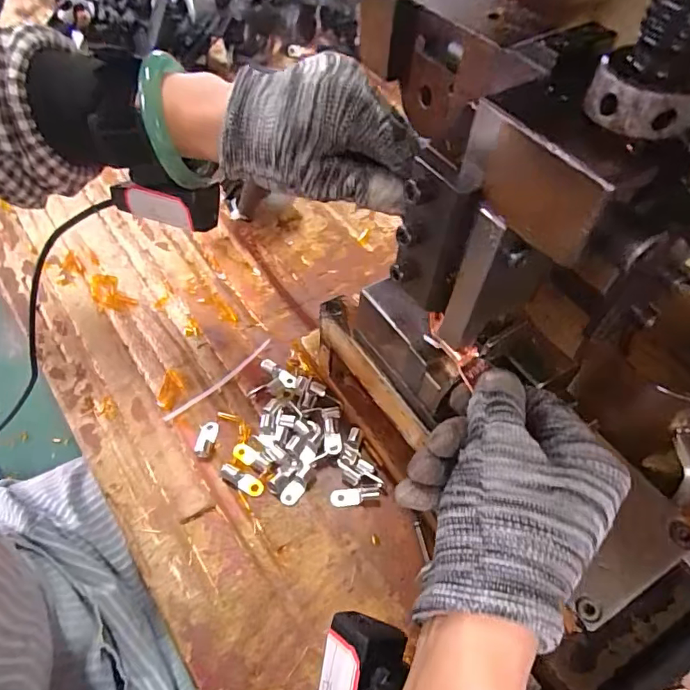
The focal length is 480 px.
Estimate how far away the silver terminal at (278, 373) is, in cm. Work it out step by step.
Opposite edges: (259, 364), (299, 388)
True size ≈ 3.8 cm
Size in pixels = √((299 − 259)² + (388 − 364)²) = 47 px
Distance = focal length × true size ÷ size in pixels = 480 × 3.8 ÷ 47 = 38.8 cm
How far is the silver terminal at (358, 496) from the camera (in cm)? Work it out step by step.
Opposite edges: (329, 500), (380, 493)
True size ≈ 3.7 cm
Size in pixels = √((380 − 329)² + (500 − 493)²) = 51 px
Distance = focal length × true size ÷ size in pixels = 480 × 3.7 ÷ 51 = 34.8 cm
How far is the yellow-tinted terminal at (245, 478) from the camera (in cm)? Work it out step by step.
Opposite edges: (220, 468), (263, 492)
True size ≈ 3.6 cm
Size in pixels = √((263 − 220)² + (492 − 468)²) = 49 px
Distance = focal length × true size ÷ size in pixels = 480 × 3.6 ÷ 49 = 35.3 cm
